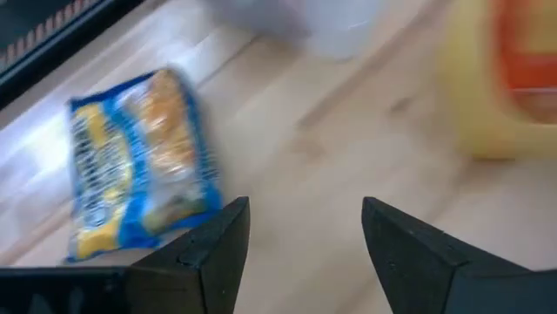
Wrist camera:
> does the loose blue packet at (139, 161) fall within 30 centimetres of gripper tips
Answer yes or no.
yes
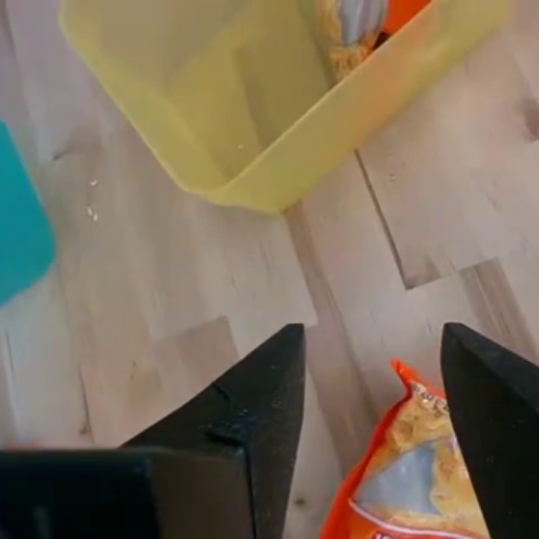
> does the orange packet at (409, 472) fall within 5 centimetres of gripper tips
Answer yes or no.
no
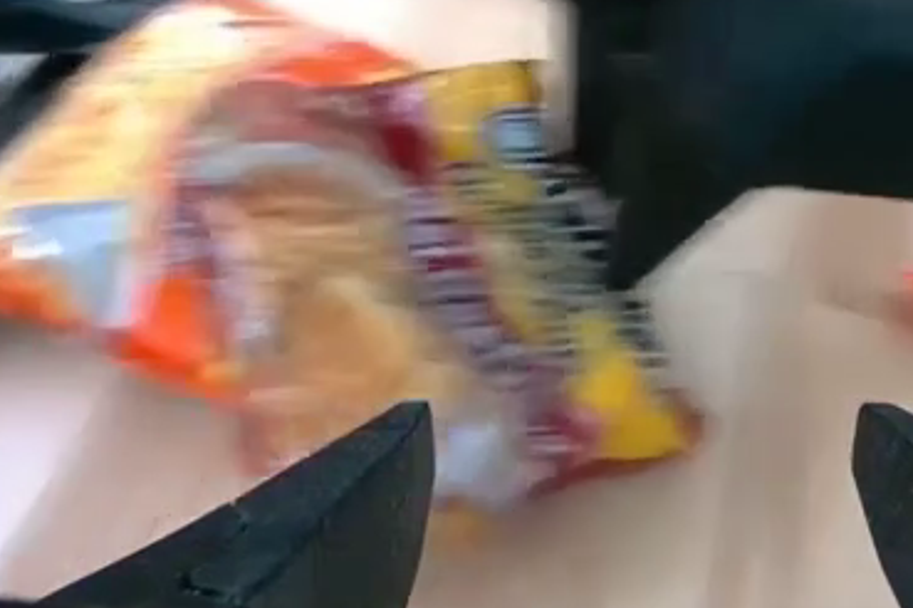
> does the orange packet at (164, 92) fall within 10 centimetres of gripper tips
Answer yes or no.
no
